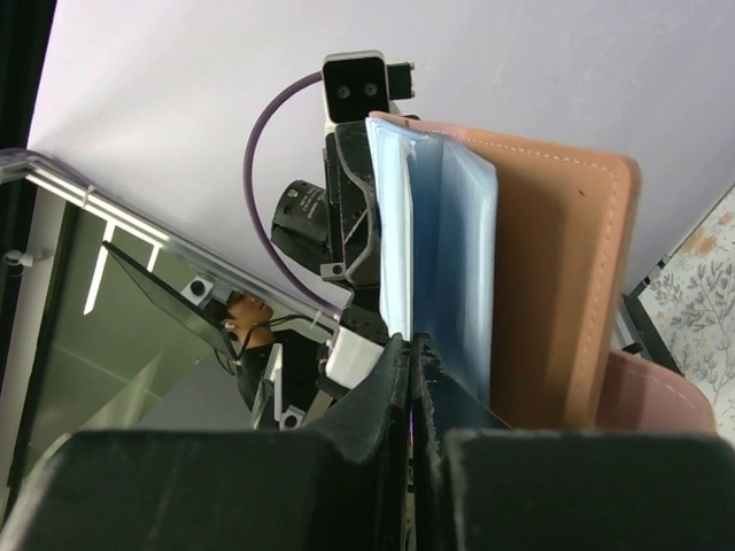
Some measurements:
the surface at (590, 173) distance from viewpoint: 11.3 centimeters.
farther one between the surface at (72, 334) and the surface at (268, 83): The surface at (72, 334).
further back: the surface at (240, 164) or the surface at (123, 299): The surface at (123, 299).
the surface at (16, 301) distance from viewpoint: 306.4 centimeters.
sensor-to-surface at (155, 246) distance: 91.7 centimeters.
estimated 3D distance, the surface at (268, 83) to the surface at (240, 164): 13.4 centimeters.
